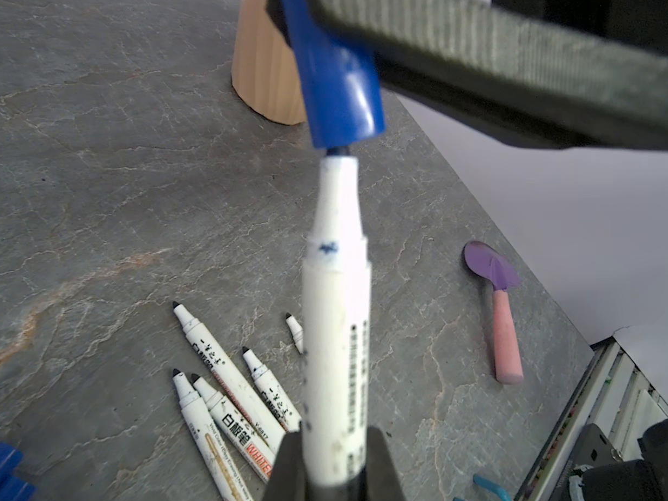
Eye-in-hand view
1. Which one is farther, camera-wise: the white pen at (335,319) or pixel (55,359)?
pixel (55,359)
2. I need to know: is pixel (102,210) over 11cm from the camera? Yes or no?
yes
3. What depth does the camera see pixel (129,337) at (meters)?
0.236m
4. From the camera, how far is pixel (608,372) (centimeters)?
53.2cm
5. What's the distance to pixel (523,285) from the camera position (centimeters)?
53.7cm
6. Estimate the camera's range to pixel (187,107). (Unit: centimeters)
37.9cm
